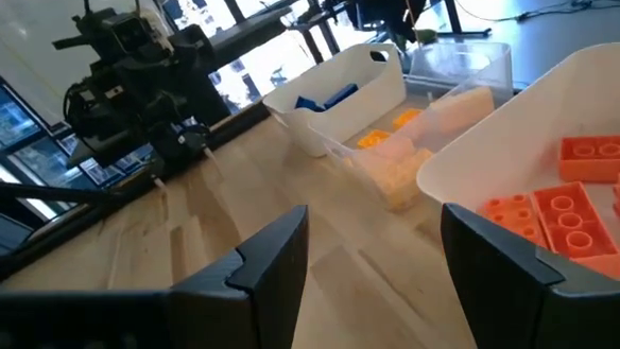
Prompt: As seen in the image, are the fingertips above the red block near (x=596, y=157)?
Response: Nope

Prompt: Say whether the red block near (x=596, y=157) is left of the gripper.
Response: Nope

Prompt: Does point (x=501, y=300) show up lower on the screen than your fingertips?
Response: Yep

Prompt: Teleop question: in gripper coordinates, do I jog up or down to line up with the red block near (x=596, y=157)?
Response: Down

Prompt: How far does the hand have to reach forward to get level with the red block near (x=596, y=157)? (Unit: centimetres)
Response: 14.6 centimetres

